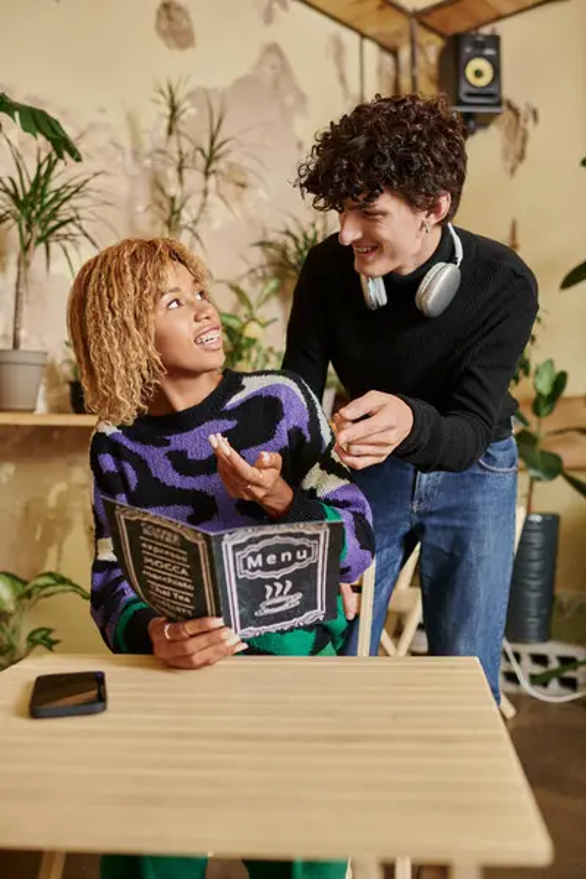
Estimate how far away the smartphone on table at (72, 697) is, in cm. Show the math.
Opposite edges: (30, 698), (106, 692)
Real span ≈ 9.0 cm
Span in pixels = √((106 - 30)² + (698 - 692)²) = 76 px
Focal length ≈ 870 px
Distance from the camera = focal length · real span / span in pixels = 870 · 9.0 / 76 = 103.0 cm
